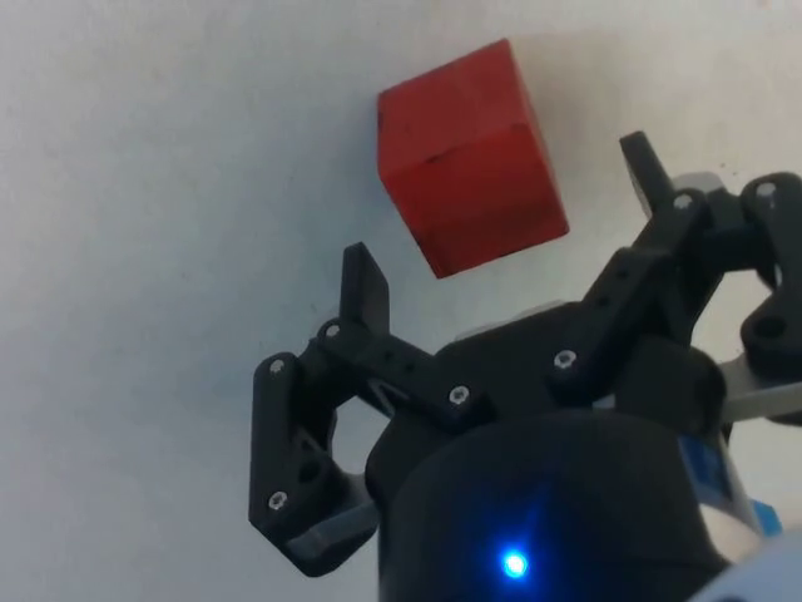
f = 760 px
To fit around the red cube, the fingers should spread 5 cm.
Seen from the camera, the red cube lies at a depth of 22 cm.
